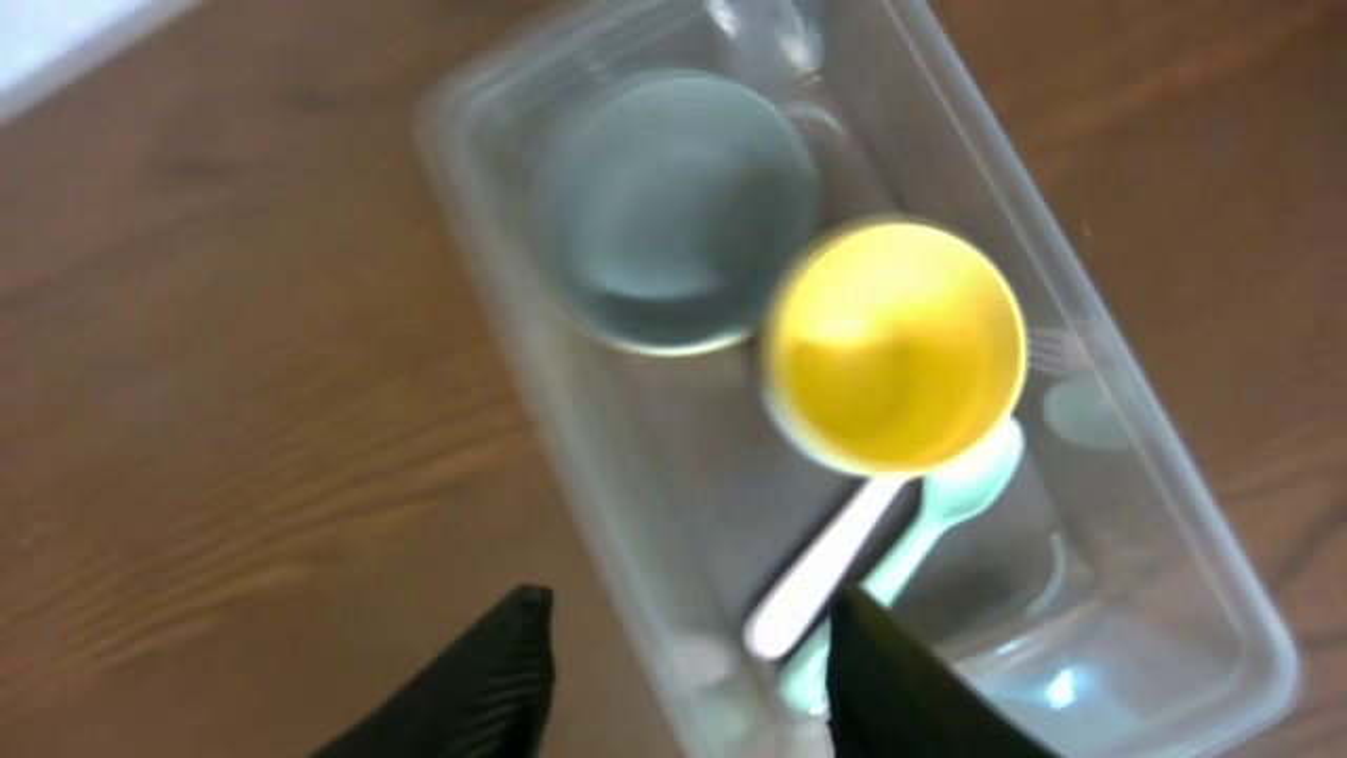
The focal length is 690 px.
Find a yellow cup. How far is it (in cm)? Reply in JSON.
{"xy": [895, 346], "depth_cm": 25.7}
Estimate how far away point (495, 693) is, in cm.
7.6
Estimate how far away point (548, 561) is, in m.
0.34
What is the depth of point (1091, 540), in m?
0.30
